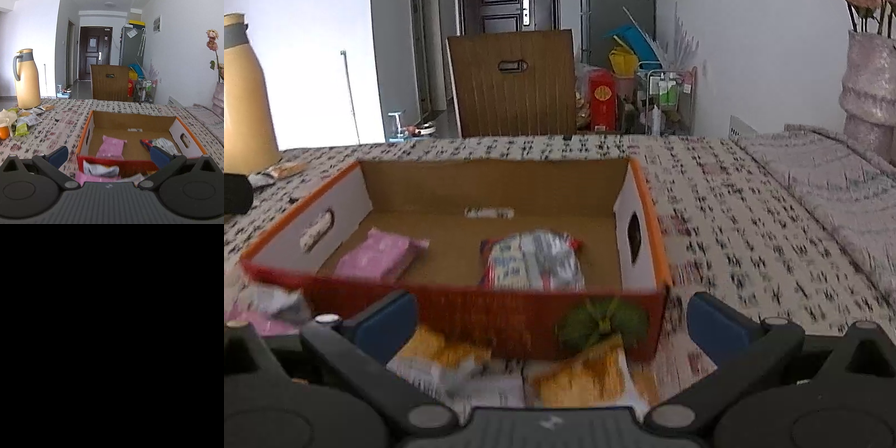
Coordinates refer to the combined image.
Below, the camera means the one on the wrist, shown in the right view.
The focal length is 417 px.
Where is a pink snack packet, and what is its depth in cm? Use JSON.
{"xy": [382, 254], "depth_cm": 36.2}
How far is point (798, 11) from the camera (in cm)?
94.3
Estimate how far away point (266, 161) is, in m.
0.656
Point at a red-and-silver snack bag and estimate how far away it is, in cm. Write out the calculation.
Pixel: (533, 259)
Endpoints: (487, 259), (578, 261)
Size in the image = √((578 − 487)² + (261 − 259)²) = 91 px
Actual size ≈ 7.5 cm
Distance = focal length × actual size / size in the image = 417 × 7.5 / 91 = 34.4 cm
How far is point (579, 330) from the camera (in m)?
0.251
